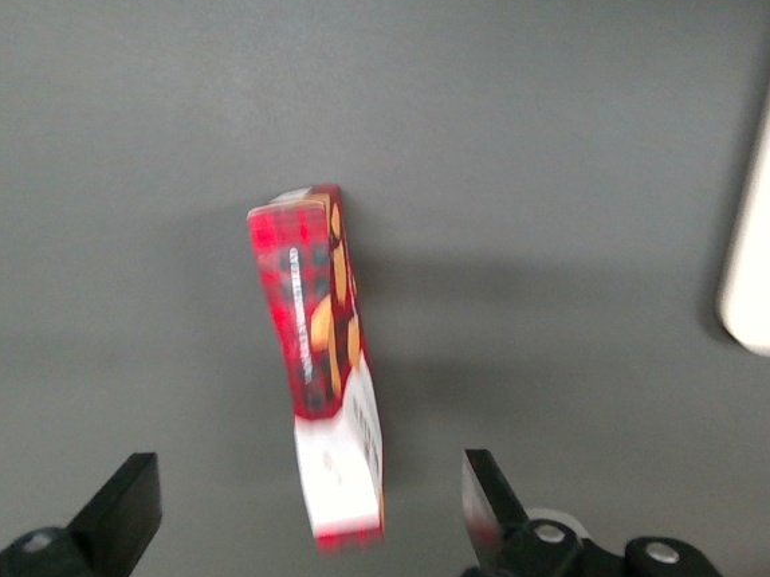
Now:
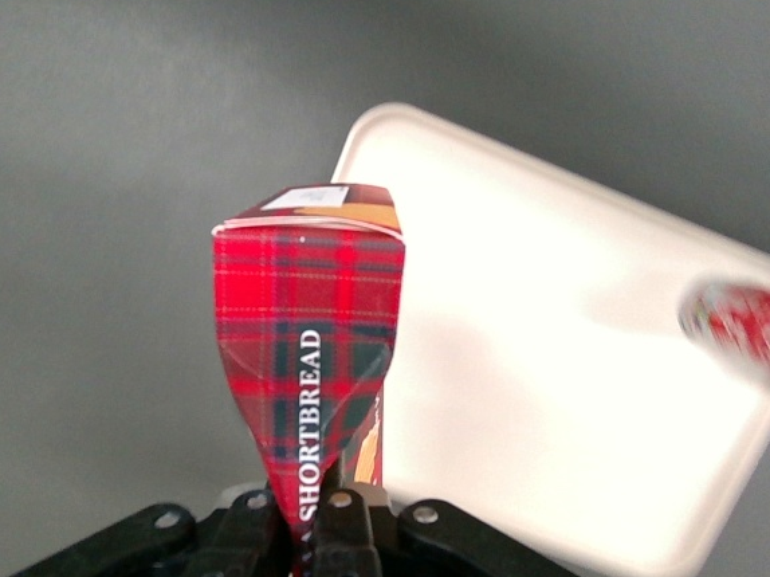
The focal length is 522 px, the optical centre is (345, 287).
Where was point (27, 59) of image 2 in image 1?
[435, 25]
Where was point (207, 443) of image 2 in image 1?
[673, 359]
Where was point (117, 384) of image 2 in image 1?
[576, 327]
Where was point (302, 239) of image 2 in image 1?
moved
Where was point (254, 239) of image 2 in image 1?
moved
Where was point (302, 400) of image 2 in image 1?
moved
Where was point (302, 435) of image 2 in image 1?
moved
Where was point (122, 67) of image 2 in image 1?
[533, 0]
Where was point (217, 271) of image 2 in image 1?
moved
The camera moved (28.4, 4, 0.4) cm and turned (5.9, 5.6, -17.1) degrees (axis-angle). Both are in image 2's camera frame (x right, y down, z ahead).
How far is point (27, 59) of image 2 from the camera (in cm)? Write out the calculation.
Same point in image 1: (435, 25)
Lens distortion: small
Without the rotation = (435, 25) rotated by (-5.9, -5.6, 17.1) degrees = (442, 120)
Disparity in x = 442 - 27 = 415 px
Pixels from centre = 442 - 345 = 97 px
Depth = (focal length × move right - pixels from centre × move ahead) / disparity = (522 × 28.4 - 97 × 0.4) / 415 = (14824.8 - 38.8) / 415 = 14786 / 415 = 35.6 cm
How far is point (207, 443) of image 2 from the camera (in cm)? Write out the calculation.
Same point in image 1: (673, 359)
Lens distortion: small
Without the rotation = (673, 359) rotated by (-5.9, -5.6, 17.1) degrees = (573, 493)
Disparity in x = 573 - 207 = 366 px
Pixels from centre = 573 - 345 = 228 px
Depth = (focal length × move right - pixels from centre × move ahead) / disparity = (522 × 28.4 - 228 × 0.4) / 366 = (14824.8 - 91.2) / 366 = 14733.6 / 366 = 40.3 cm
